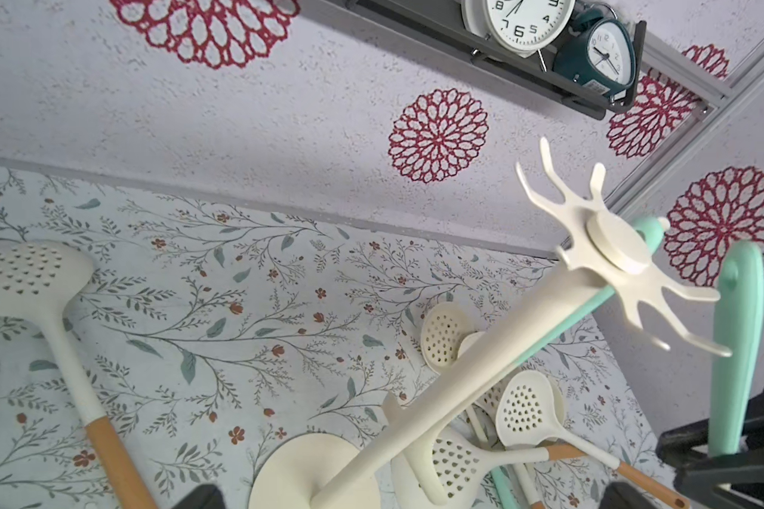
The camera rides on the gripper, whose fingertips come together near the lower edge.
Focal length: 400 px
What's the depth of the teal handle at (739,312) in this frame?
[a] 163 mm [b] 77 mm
a
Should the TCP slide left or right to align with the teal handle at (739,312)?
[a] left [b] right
b
